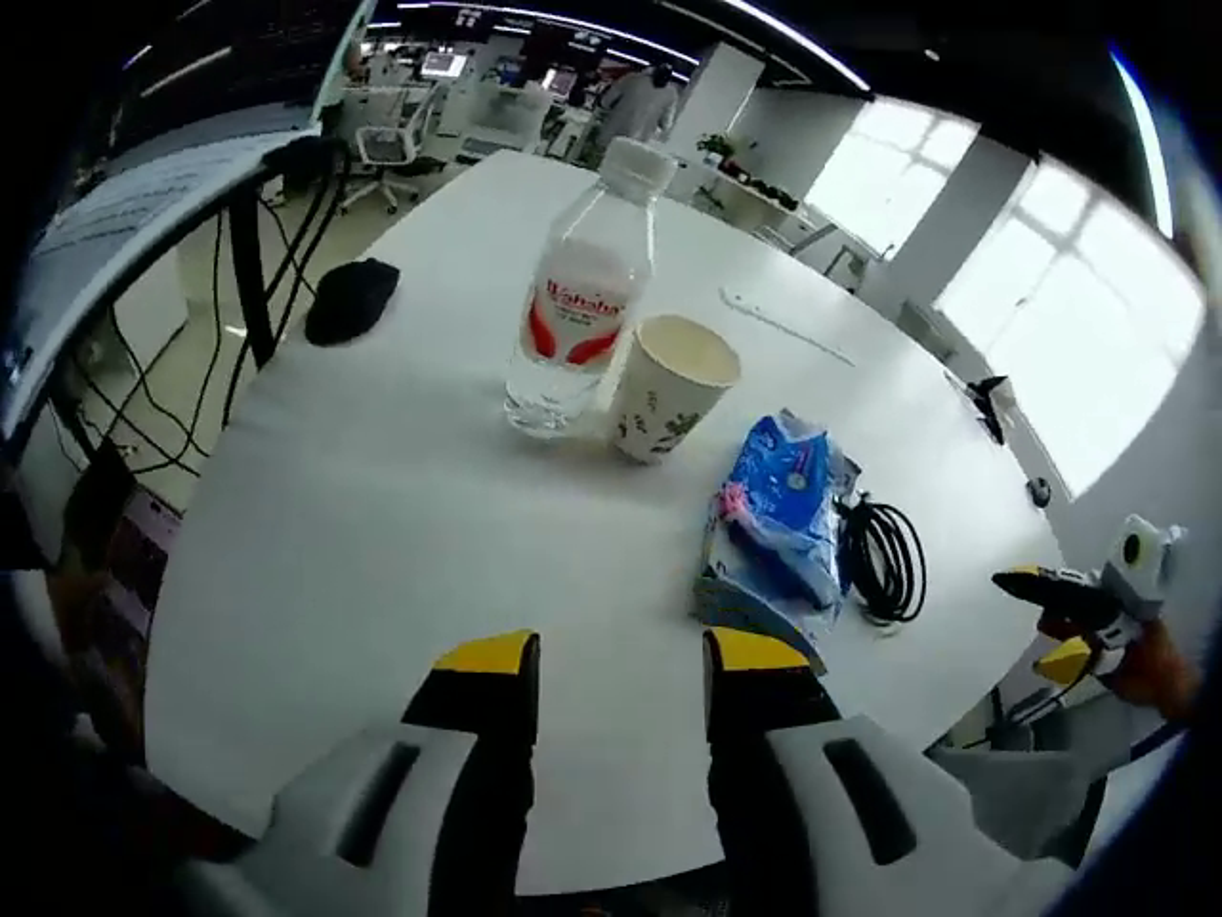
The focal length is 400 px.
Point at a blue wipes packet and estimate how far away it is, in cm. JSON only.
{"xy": [770, 581], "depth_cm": 22.1}
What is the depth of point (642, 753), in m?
0.16
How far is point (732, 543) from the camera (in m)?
0.23
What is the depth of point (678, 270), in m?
0.54
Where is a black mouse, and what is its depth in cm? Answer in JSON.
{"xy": [354, 291], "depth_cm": 23.5}
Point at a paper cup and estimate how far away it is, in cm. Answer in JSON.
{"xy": [659, 409], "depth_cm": 22.8}
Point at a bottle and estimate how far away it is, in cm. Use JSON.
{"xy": [596, 266], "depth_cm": 16.4}
